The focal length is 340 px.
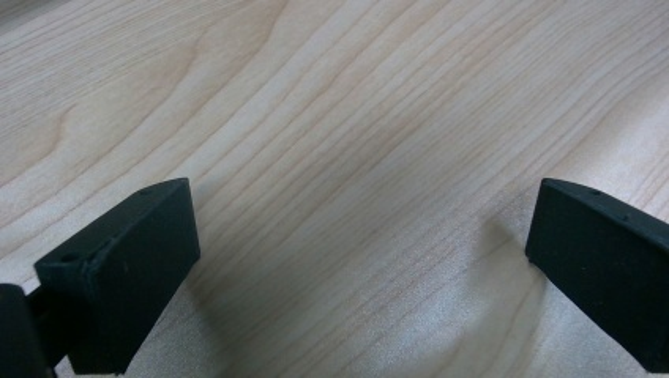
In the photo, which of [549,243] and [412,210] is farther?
[412,210]

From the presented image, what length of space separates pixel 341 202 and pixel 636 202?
3.90 inches

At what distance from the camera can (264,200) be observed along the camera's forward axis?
0.360 feet

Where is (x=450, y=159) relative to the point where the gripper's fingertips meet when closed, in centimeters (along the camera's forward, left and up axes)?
(0.4, -3.0, 1.8)

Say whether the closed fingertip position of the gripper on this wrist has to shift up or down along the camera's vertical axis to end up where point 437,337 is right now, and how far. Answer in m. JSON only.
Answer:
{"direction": "down", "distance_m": 0.034}

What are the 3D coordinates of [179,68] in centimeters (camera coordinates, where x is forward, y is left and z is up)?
(12.9, 5.9, 4.6)

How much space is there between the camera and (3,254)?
0.10 meters

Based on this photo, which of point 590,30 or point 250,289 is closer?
point 250,289

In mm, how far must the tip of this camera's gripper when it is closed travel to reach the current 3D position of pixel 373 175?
12

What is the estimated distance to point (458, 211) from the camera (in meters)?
0.11

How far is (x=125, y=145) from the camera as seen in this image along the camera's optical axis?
115 mm

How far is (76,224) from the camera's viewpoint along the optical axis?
10.3 cm

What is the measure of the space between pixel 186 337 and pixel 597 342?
0.375 feet

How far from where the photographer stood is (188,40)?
136mm

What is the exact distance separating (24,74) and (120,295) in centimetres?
11.8

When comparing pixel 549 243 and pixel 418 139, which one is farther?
pixel 418 139

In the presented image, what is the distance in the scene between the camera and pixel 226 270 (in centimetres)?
10.1

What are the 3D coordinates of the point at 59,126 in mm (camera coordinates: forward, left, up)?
(117, 95, 22)

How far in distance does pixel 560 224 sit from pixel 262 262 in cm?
7.9

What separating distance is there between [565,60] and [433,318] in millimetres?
118

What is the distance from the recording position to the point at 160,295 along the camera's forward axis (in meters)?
0.07

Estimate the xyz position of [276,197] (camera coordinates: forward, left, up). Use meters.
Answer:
(0.110, 0.019, -0.003)

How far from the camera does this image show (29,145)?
11.4 centimetres

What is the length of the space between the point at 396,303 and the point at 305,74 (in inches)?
3.46

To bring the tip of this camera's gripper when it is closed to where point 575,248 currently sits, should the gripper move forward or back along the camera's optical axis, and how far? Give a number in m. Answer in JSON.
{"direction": "back", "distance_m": 0.038}
